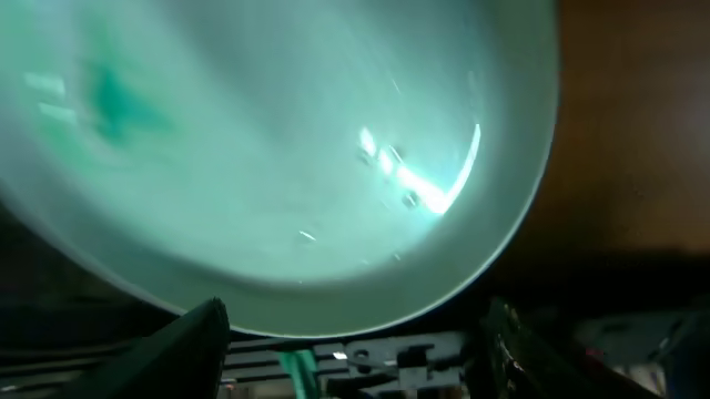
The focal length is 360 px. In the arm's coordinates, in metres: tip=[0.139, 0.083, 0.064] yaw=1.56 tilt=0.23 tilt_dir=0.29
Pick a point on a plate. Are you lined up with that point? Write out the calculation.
Plate: at (277, 166)
Spot straight below the gripper: (341, 186)
Gap right in the image ≈ -0.025 m
Gap up in the image ≈ 0.010 m
Image right, in the arm's axes = (cos(yaw), sin(yaw)) = (cos(1.56), sin(1.56)) = (0.011, 1.000)
Image up, in the arm's axes = (-sin(yaw), cos(yaw)) = (-1.000, 0.011)
Move = gap right × image right + gap up × image up = -0.025 × (0.011, 1.000) + 0.010 × (-1.000, 0.011) = (-0.010, -0.025) m
New position = tip + move = (0.139, 0.083) + (-0.010, -0.025) = (0.129, 0.058) m
Distance to move = √((-0.010)² + (-0.025)²) = 0.027 m
Lined up (within 0.02 m)? 0.027 ≥ 0.02, so no
